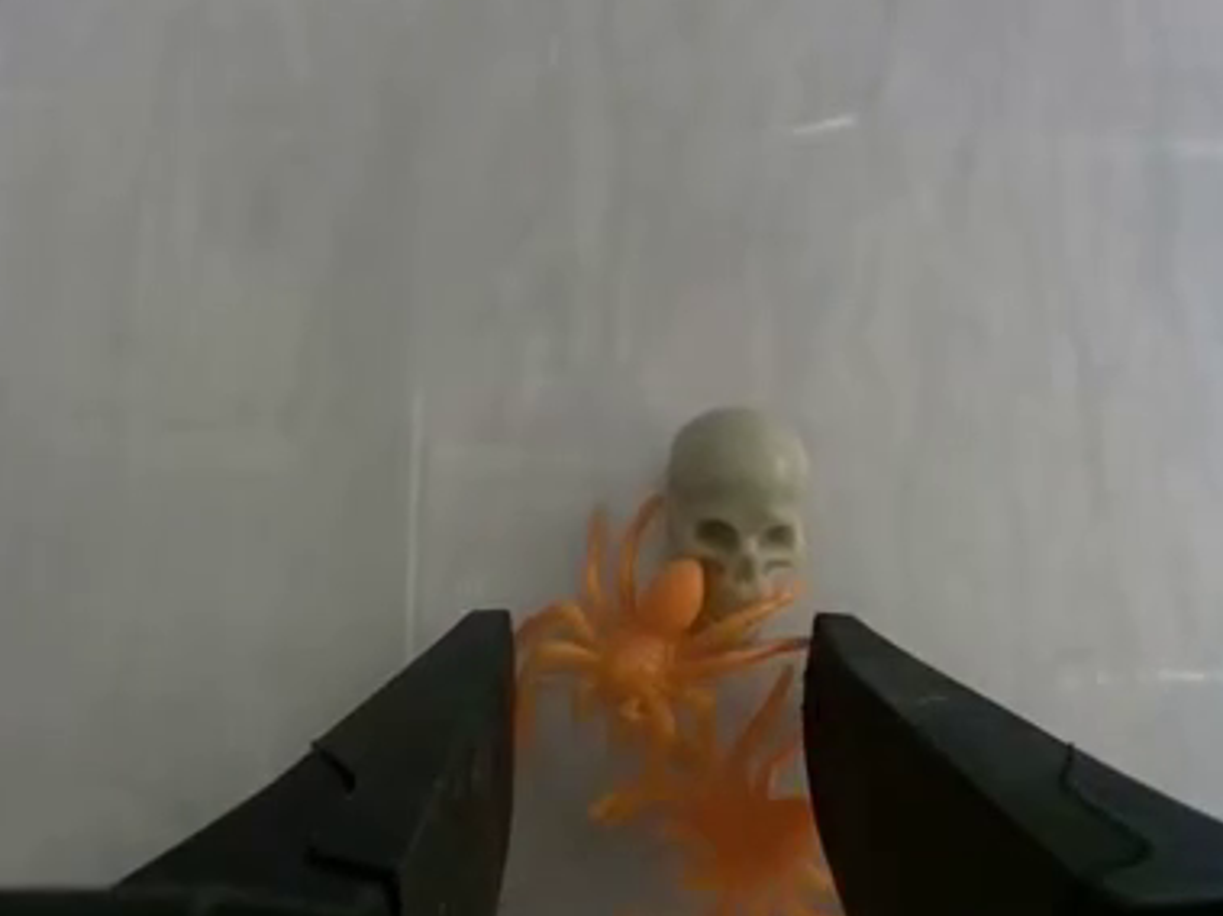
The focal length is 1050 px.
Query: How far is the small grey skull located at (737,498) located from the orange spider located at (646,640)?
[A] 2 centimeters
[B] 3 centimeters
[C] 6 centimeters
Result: A
